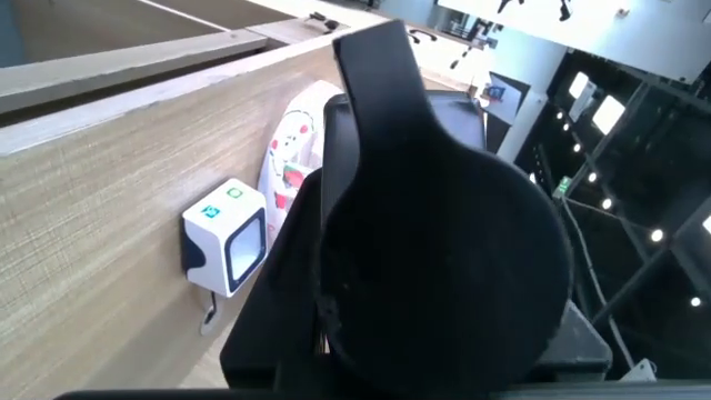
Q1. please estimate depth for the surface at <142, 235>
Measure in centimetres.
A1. About 35.9 cm from the camera.

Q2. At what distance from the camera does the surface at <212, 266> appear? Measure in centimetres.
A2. It's about 42.8 cm away.

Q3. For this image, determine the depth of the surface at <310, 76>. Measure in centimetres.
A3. Approximately 57.3 cm.

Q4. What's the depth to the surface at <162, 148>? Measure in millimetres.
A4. 334 mm or so.

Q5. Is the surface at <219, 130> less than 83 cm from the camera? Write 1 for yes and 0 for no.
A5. 1

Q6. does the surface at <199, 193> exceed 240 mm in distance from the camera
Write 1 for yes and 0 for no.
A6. 1

